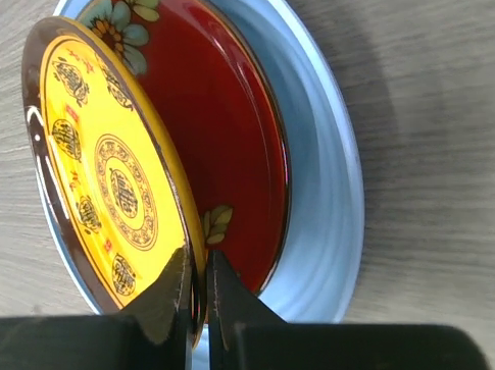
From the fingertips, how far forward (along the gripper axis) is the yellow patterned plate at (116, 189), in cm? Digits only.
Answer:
4.3
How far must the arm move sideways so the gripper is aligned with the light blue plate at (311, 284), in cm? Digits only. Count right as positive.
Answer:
+4.3
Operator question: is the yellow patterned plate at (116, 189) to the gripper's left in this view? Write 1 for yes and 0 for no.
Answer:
1
